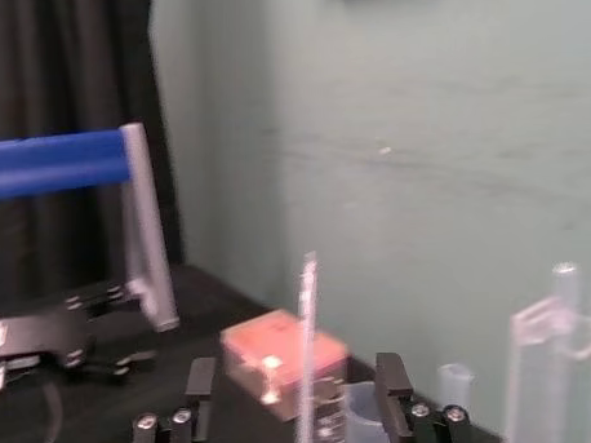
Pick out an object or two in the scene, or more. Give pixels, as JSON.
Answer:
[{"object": "thermometer", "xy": [307, 371]}]

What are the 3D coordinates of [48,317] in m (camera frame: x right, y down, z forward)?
(-0.232, 0.090, 0.467)

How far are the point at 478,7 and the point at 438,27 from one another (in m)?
0.07

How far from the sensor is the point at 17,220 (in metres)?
1.13

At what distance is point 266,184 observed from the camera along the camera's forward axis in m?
1.19

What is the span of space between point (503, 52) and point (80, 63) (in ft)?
2.63

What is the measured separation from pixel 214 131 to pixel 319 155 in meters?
0.42

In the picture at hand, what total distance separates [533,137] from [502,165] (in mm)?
59

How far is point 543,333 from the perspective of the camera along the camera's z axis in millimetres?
314

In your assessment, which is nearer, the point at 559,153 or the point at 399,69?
the point at 559,153

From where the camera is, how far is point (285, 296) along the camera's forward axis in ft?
4.05

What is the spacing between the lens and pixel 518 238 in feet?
2.36

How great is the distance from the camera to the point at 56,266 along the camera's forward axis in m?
1.13

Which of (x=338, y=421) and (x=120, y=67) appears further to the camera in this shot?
(x=120, y=67)

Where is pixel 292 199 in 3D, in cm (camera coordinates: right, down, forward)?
(-0.8, -4.9, 112.3)

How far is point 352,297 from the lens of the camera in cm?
103.3

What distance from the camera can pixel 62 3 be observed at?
38.36 inches

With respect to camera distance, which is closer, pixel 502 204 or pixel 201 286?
pixel 502 204
